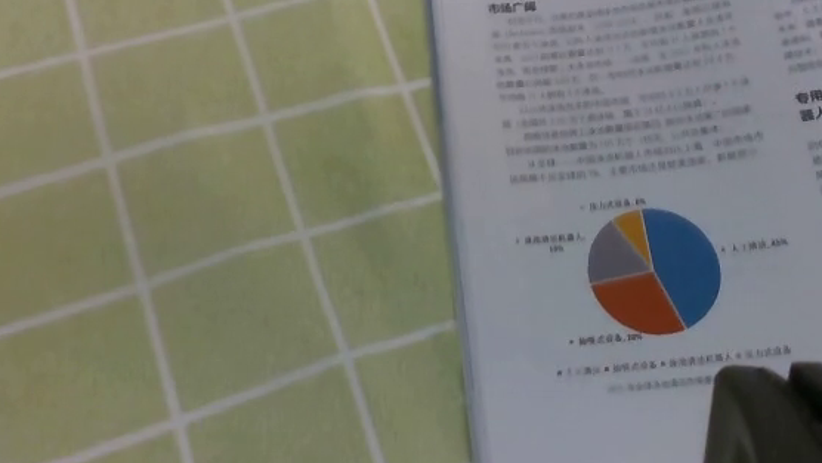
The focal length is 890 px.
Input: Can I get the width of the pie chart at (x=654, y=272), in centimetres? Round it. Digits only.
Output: 5
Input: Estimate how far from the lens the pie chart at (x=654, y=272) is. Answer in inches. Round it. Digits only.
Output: 12
